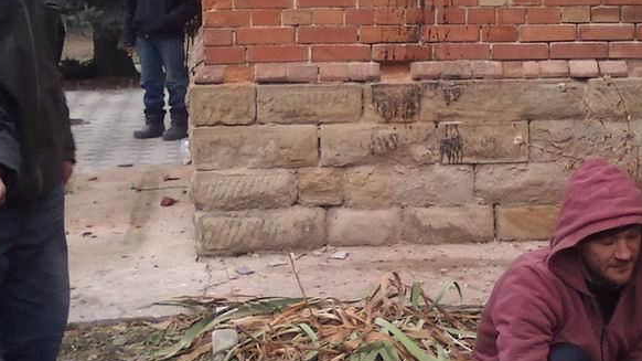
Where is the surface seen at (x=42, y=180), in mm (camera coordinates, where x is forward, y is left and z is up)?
(4288, 875, -1)

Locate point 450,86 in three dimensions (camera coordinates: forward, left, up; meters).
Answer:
(7.09, -0.69, 0.50)

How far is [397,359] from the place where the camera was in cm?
543

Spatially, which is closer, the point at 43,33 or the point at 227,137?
the point at 43,33

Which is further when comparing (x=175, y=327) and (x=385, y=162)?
(x=385, y=162)

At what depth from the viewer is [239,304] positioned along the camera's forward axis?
6.13m

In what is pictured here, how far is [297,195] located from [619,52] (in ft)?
6.25

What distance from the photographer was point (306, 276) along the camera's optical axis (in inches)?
267

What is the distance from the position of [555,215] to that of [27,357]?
3562 mm

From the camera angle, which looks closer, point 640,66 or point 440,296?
point 440,296

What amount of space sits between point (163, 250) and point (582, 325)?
3.94m

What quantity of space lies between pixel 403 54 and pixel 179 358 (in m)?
2.26

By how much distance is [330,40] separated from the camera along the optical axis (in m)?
7.08

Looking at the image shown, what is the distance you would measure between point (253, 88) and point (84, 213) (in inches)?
85.4

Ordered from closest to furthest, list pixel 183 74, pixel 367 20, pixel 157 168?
pixel 367 20 → pixel 157 168 → pixel 183 74

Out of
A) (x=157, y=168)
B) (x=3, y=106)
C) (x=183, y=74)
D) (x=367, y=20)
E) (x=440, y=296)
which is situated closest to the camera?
(x=3, y=106)

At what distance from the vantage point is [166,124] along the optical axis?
1358cm

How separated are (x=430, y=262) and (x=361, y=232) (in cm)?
47

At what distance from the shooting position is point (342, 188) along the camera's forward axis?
23.6 feet

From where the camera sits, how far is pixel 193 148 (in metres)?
7.16

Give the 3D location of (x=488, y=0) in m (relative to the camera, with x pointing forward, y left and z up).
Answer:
(7.06, -0.89, 0.95)

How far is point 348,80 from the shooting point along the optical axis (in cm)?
710

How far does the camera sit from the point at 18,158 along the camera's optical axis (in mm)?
3847
